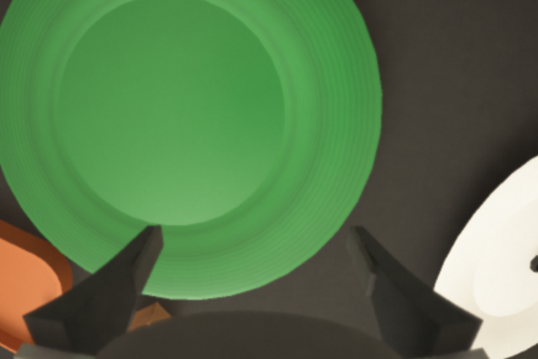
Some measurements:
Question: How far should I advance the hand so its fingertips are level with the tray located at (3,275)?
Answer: Still 7.8 cm.

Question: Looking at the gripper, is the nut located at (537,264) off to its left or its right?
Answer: Right, no doubt.

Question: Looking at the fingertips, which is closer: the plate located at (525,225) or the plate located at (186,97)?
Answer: Go with the plate located at (186,97).

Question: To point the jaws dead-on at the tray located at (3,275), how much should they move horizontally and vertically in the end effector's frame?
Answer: Shift it 21.7 cm to the left and 9.3 cm down.

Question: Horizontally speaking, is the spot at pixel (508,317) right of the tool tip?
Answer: Yes

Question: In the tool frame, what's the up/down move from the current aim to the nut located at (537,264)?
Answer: 6.9 cm down in the wrist view.

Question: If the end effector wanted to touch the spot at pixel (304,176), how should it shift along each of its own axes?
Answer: The spot at pixel (304,176) is 2.7 cm to the right, 0.3 cm up and 6.4 cm forward.

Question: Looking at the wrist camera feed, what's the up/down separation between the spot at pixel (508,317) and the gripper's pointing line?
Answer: Approximately 13.0 cm down.

